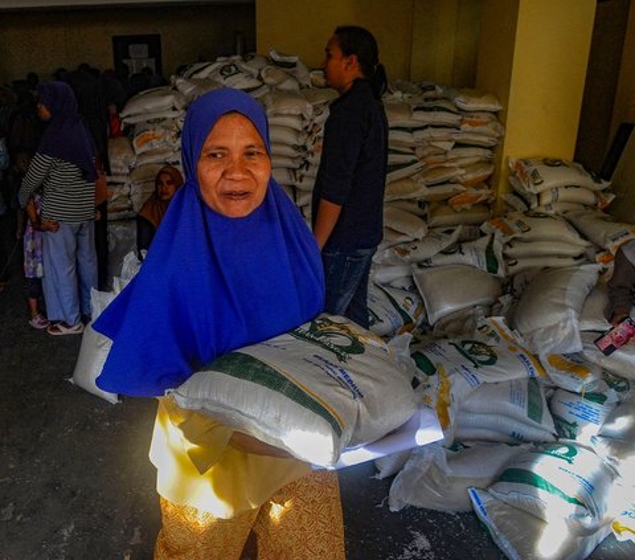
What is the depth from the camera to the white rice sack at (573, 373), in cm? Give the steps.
Opposite edges: (538, 358), (601, 375)
Physical span across the line of sight ≈ 25.0 cm
Apparent span = sqrt((601 - 538)^2 + (375 - 358)^2) = 65 px
Focal length ≈ 610 px
Depth = focal length * physical span / apparent span = 610 * 25.0 / 65 = 234.6 cm
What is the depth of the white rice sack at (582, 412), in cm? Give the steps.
Opposite edges: (548, 405), (615, 405)
Physical span across the line of sight ≈ 24.7 cm
Apparent span = 615 - 548 = 67 px
Depth = focal length * physical span / apparent span = 610 * 24.7 / 67 = 224.9 cm
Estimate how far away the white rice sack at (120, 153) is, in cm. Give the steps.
Opposite edges: (122, 136), (122, 174)
Physical span across the line of sight ≈ 25.1 cm
Apparent span = 174 - 136 = 38 px
Depth = focal length * physical span / apparent span = 610 * 25.1 / 38 = 402.9 cm
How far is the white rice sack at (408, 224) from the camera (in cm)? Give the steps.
Opposite edges: (384, 214), (427, 232)
Physical span across the line of sight ≈ 26.4 cm
Apparent span = sqrt((427 - 384)^2 + (232 - 214)^2) = 47 px
Depth = focal length * physical span / apparent span = 610 * 26.4 / 47 = 342.6 cm
